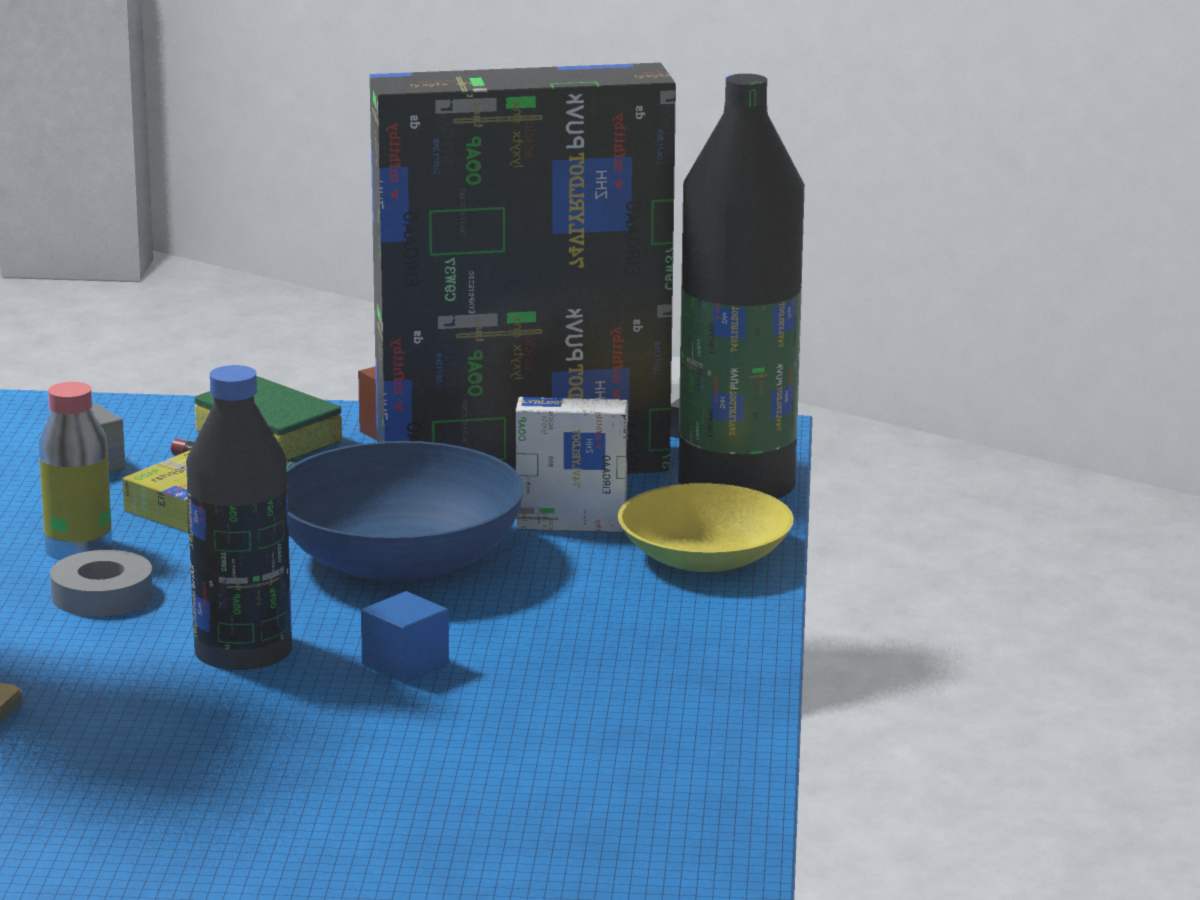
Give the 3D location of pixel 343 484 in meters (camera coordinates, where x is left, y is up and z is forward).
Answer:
(0.185, -0.025, 2.382)

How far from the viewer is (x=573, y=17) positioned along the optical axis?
16.539 ft

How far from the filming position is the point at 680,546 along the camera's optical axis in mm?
2347

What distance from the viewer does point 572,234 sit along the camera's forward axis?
2.404 meters

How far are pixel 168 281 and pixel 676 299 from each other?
95.0 cm

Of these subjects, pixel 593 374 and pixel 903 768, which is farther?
pixel 903 768

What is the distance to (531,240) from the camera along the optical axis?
94.49 inches

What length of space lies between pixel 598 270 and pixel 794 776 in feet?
1.719

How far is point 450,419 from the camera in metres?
2.441

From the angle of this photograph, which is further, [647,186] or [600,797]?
[647,186]

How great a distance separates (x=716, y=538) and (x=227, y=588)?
392 millimetres

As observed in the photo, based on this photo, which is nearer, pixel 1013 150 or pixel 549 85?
pixel 549 85

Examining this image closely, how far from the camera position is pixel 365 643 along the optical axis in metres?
2.165

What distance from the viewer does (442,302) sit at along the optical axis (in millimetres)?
2406

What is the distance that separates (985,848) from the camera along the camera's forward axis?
12.256ft

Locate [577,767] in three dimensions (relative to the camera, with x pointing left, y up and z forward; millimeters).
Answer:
(14, -196, 2040)

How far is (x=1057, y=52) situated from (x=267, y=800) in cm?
284.2

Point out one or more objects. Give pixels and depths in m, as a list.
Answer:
- box (523, 250): 2.402 m
